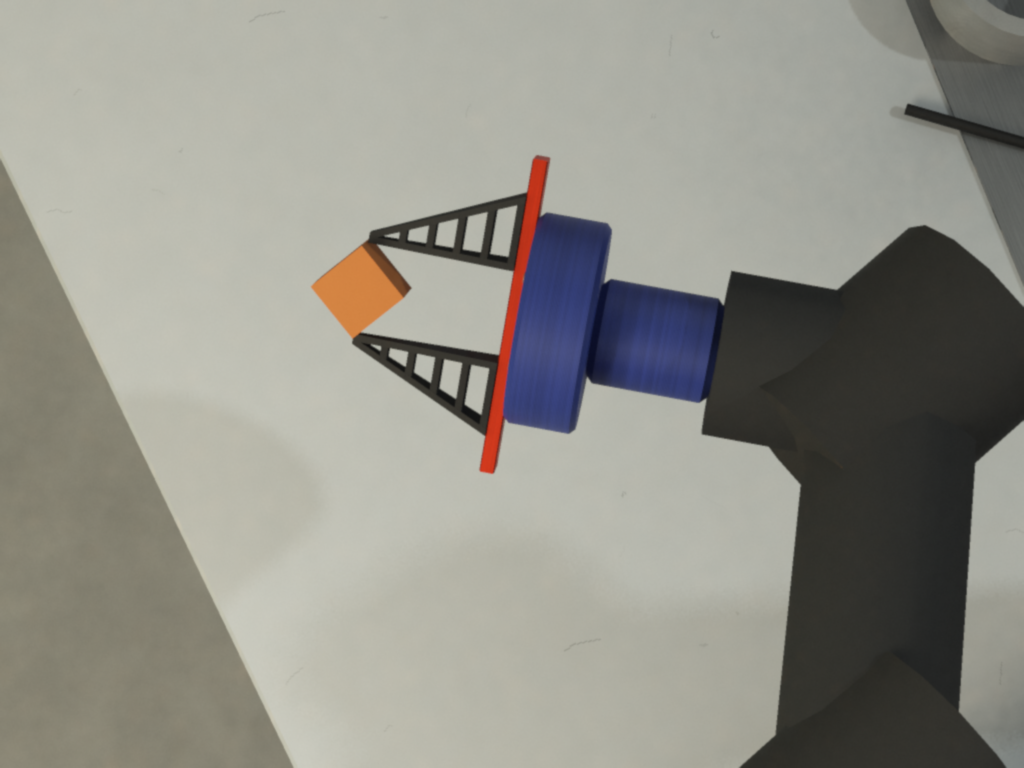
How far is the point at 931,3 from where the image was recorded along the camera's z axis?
136.6 cm

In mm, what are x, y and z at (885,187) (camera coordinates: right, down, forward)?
(193, -101, 1352)

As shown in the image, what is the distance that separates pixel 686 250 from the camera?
4.406 feet

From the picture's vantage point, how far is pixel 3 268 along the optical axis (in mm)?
2037

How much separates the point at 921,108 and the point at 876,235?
70mm

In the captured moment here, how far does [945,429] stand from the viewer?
3.182ft

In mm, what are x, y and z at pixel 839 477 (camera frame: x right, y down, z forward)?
(120, 34, 962)

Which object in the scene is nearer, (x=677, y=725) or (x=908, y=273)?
(x=908, y=273)

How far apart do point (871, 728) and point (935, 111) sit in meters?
0.53

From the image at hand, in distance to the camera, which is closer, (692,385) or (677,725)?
(692,385)

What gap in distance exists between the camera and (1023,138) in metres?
1.35

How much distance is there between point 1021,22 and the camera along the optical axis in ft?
4.32

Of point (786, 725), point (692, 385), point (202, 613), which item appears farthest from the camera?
point (202, 613)

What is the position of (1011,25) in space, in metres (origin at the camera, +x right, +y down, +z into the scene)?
(0.251, -0.180, 1.316)

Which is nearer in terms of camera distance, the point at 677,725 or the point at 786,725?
the point at 786,725

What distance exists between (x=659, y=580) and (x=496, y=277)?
0.17 m

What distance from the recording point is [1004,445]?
4.366 feet

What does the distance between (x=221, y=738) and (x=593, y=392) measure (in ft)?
2.46

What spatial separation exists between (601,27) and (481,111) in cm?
7.7

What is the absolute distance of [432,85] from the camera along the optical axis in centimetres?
135.4

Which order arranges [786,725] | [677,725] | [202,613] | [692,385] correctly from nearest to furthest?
[786,725]
[692,385]
[677,725]
[202,613]

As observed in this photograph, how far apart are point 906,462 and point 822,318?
6.6 cm

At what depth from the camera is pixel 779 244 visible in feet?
4.41
